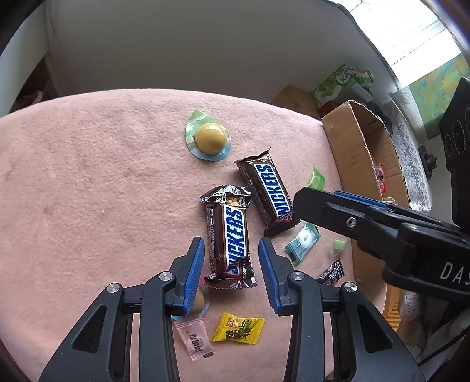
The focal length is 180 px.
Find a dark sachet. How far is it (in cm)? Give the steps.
Position in the image: (260, 174)
Opposite edges: (253, 156), (283, 231)
Size in pixels = √((283 - 253)² + (231 - 156)²) = 81 px
Physical size ≈ 7.4 cm
Distance = focal length · physical size / size in pixels = 180 · 7.4 / 81 = 16.4 cm
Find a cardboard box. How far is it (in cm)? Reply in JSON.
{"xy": [359, 141], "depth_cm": 18.0}
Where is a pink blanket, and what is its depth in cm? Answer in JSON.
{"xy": [102, 182], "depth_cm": 11.7}
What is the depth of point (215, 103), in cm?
17.5
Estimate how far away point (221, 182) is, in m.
0.16
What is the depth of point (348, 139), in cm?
19.9
